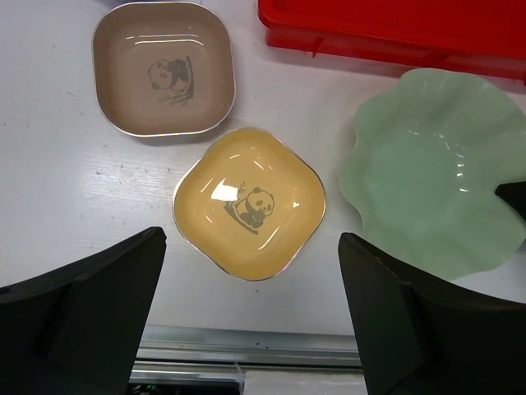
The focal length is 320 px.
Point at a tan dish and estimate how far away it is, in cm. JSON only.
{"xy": [249, 203], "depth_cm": 37.1}
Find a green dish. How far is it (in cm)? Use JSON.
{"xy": [440, 139], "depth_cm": 40.7}
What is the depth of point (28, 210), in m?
0.341
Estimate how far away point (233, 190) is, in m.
0.369
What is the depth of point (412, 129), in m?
0.401
